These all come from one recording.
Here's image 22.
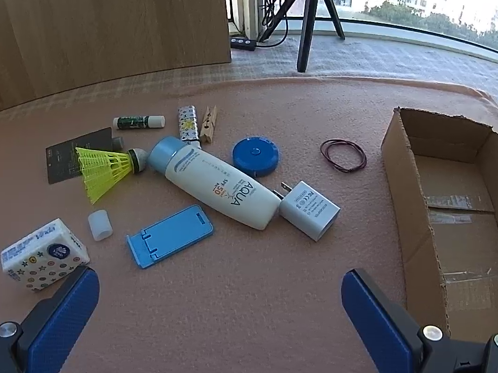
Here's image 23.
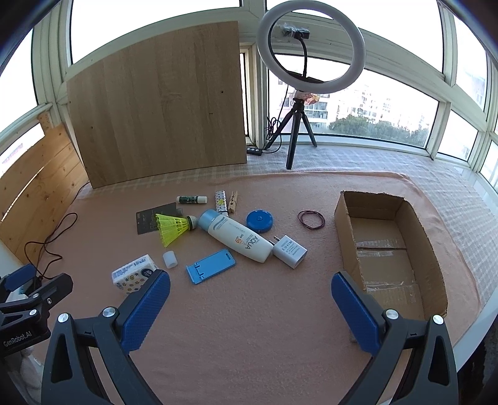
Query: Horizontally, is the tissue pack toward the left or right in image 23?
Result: left
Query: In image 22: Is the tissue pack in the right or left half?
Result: left
